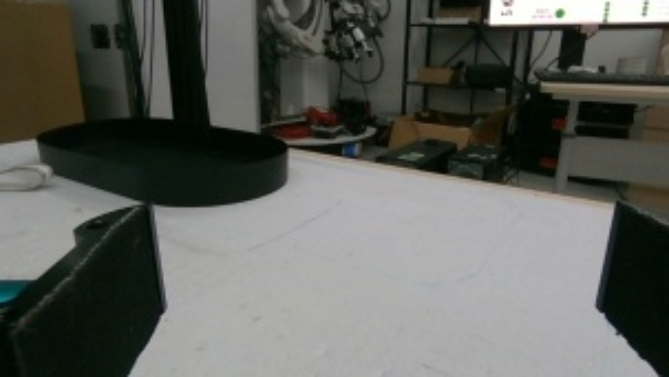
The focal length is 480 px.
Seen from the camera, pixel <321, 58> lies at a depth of 2.88 meters.
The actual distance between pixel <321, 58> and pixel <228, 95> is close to 0.95 meters.
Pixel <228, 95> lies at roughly 2.10 meters from the camera.
